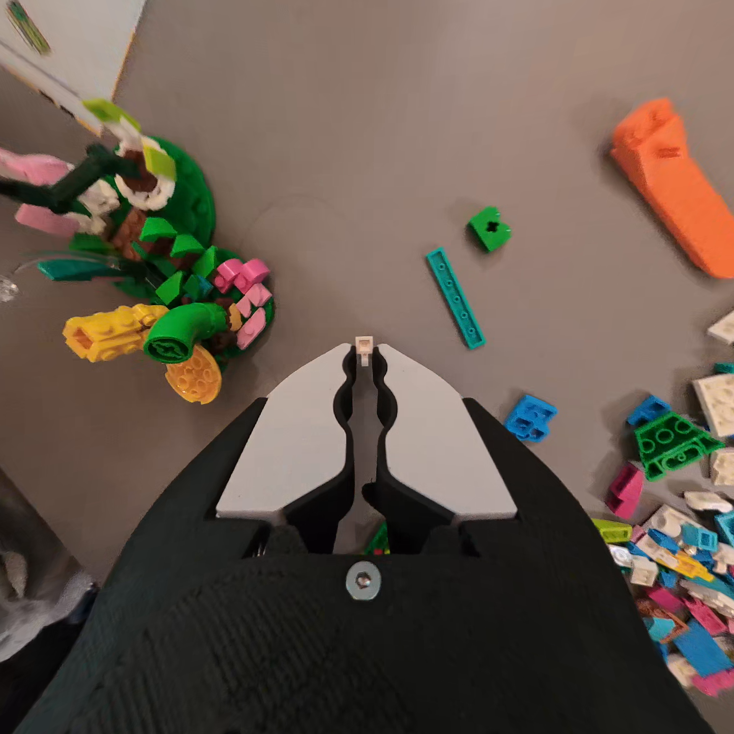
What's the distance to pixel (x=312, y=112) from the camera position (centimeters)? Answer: 13.6 cm, roughly.
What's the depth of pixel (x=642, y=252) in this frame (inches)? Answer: The depth is 5.0 in.
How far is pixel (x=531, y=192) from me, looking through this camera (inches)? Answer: Roughly 5.1 in from the viewpoint.
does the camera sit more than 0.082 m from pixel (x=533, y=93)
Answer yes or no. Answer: Yes
